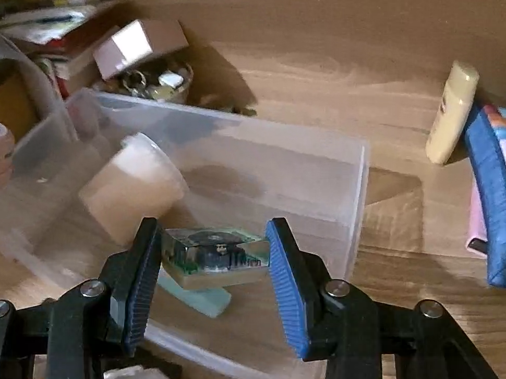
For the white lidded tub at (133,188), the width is 6.7 cm.
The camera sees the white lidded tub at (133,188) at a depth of 21.4 cm.
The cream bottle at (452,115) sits 22.7 cm from the camera.
